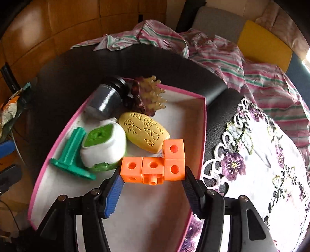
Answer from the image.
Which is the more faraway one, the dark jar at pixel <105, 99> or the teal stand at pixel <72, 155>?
The farther one is the dark jar.
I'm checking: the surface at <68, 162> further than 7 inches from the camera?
Nope
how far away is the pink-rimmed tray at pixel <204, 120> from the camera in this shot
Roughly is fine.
About 6 inches from the camera.
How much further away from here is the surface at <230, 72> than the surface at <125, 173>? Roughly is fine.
Approximately 12 inches.
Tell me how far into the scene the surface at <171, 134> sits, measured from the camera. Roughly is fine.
The depth is 7 inches.
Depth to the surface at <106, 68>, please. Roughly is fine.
I'd say 12 inches.
